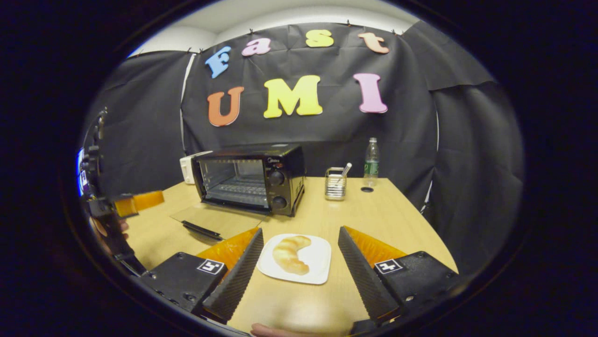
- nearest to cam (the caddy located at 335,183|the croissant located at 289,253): croissant
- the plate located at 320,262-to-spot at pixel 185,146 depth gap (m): 0.660
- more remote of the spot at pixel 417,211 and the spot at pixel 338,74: spot at pixel 338,74
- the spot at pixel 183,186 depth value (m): 0.648
